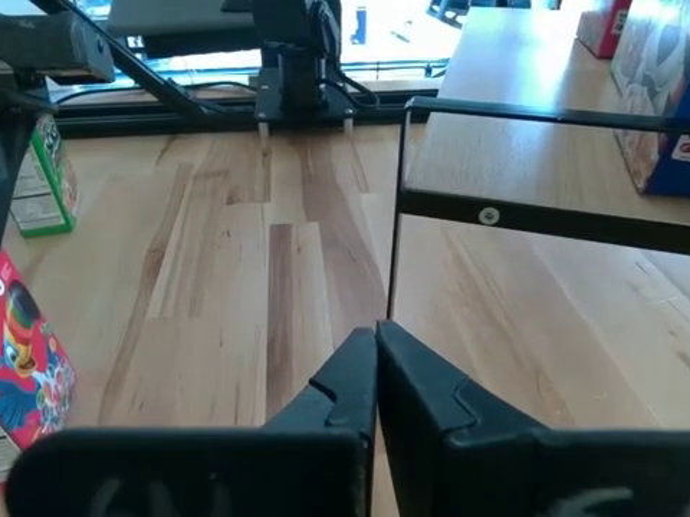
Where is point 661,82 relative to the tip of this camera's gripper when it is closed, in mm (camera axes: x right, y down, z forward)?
(111, -85, 68)

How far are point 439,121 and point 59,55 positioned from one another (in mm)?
170

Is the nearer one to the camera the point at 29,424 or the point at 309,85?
the point at 29,424

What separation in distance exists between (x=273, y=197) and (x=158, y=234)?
0.378 ft

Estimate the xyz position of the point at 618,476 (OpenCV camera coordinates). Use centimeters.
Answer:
(2.1, 1.7, 3.6)

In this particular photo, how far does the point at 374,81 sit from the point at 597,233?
0.552 m

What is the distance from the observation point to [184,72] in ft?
2.336

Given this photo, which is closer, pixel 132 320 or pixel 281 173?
pixel 132 320

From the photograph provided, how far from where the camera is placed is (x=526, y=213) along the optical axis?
0.175 meters

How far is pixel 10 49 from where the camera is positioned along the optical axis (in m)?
0.177

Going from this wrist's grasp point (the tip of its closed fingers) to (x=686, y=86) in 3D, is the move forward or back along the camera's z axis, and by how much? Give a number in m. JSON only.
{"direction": "forward", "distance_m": 0.048}

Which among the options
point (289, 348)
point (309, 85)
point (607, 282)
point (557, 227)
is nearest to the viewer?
point (557, 227)

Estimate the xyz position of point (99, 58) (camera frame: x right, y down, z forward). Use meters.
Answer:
(-0.108, -0.088, 0.201)

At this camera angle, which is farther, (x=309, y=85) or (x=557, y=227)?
(x=309, y=85)

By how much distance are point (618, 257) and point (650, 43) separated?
231mm

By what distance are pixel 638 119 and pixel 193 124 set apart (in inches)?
20.94

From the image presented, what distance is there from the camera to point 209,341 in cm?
31.2

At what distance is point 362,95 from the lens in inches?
24.27

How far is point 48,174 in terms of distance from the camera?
38.0 centimetres

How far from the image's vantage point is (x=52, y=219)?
1.313ft

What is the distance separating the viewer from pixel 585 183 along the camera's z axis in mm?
186

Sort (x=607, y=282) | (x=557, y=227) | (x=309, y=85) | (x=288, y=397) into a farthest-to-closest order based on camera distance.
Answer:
(x=309, y=85), (x=607, y=282), (x=288, y=397), (x=557, y=227)

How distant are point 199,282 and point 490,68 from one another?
0.261m

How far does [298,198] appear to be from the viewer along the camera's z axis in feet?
1.512

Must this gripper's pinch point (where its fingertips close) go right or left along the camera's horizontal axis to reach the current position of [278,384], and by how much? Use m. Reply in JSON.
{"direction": "left", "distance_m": 0.049}

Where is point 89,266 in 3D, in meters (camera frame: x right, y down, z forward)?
(-0.208, 0.006, 0.374)

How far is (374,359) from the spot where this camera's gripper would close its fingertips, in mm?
26
